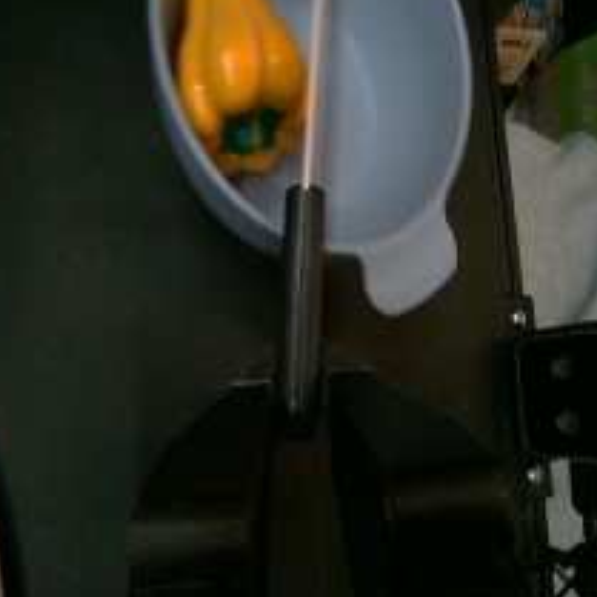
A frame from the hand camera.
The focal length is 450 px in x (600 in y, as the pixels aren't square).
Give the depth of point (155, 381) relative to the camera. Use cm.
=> 16.8
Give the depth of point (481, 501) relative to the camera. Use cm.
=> 7.2
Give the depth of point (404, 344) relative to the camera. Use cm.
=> 20.3
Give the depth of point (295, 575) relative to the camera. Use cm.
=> 17.8
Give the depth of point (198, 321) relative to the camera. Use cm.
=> 17.6
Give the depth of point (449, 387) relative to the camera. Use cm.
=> 20.8
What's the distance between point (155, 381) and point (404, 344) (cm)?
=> 10.8
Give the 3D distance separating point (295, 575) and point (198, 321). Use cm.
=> 8.5
